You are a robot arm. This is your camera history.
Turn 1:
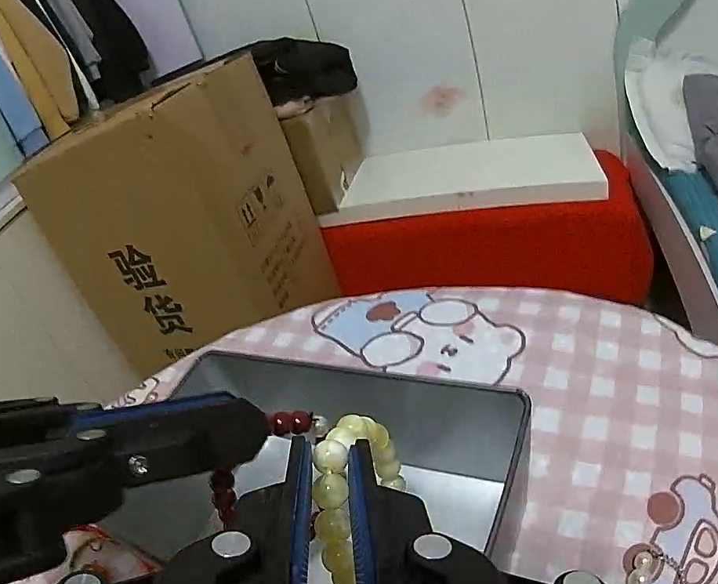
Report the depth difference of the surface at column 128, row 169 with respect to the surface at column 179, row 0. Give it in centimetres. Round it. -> -45 centimeters
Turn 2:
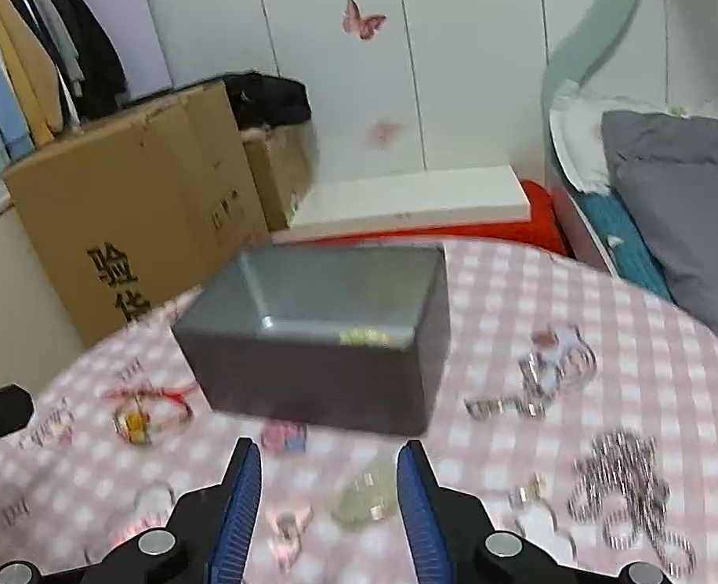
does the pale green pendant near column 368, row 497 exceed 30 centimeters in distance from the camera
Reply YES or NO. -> NO
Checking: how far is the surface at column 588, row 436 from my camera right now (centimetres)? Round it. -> 23 centimeters
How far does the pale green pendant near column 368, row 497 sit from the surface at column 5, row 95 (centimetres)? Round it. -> 121 centimeters
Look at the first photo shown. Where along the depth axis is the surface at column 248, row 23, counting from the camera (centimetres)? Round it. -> 118 centimeters
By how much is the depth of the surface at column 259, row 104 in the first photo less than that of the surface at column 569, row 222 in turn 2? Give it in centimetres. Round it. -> 31 centimeters
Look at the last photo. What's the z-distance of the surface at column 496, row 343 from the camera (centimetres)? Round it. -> 31 centimeters
